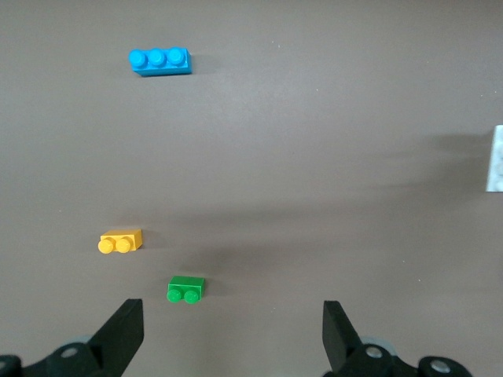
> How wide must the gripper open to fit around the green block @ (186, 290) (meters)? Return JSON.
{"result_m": 0.066}
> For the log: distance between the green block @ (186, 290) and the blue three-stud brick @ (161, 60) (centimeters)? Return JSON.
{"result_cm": 40.9}
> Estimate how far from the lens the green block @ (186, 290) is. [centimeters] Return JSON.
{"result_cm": 57.0}
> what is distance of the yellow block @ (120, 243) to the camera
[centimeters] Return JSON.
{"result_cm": 54.6}
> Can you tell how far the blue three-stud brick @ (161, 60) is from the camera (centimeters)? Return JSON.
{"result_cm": 50.0}
